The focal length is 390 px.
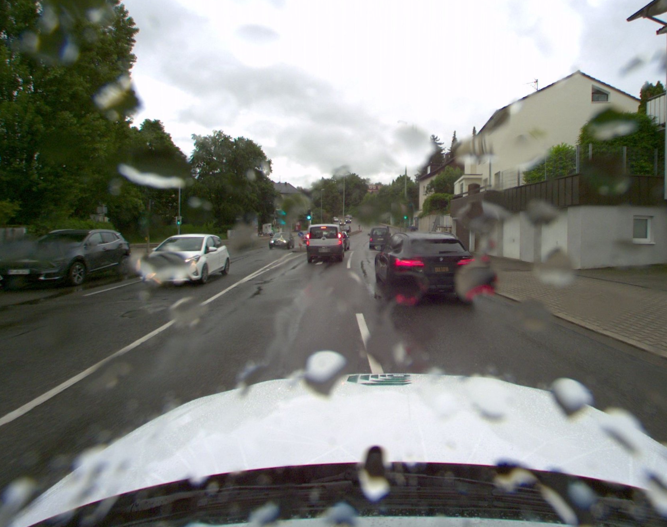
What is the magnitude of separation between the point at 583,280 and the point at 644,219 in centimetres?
670

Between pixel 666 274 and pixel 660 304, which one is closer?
pixel 660 304

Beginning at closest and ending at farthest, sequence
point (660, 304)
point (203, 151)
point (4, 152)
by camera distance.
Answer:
point (660, 304) → point (4, 152) → point (203, 151)

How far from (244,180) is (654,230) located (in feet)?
183

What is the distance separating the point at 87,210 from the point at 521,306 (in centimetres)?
2494

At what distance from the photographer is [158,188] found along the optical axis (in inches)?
2485

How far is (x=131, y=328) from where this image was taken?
6733mm

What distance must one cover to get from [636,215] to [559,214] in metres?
2.57

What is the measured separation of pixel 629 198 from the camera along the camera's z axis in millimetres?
12546

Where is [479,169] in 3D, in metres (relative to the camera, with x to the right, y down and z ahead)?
(13.08, -8.20, 32.42)

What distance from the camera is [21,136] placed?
15.3 metres

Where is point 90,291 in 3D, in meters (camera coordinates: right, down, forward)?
(-6.41, 0.68, 11.17)

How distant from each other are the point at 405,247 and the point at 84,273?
408 inches

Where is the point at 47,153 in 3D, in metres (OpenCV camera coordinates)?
(-11.01, -4.31, 15.98)

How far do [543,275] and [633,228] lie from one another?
4.70 m

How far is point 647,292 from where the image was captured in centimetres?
798

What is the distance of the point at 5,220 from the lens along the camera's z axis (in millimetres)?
14581

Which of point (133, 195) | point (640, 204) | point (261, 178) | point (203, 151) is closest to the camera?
point (640, 204)

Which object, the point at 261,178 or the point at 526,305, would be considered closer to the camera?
the point at 526,305

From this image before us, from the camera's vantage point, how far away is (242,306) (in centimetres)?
826

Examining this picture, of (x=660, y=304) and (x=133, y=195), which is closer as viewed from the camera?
(x=660, y=304)

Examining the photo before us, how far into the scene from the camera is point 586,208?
41.5ft

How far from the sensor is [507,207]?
59.3 feet
